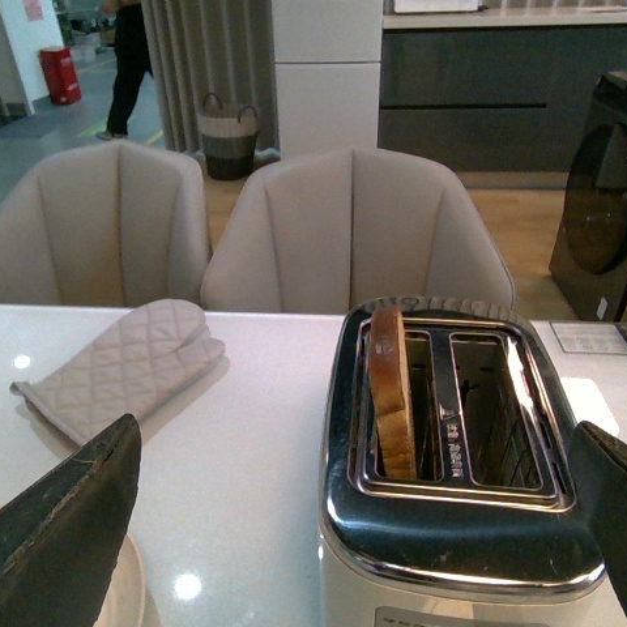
Moving straight along its axis, the tool tip reaches the level of the bread at (389, 389) after 16.5 centimeters.
The in-plane displacement between the gripper axis and the toaster at (457, 524) amounts to 6.5 centimeters to the right and 14.8 centimeters down.
Horizontally, the bread at (389, 389) is offset from the gripper to the right.
The forward offset of the toaster at (457, 524) from the gripper's fingertips along the gripper's axis is 9.7 centimeters.
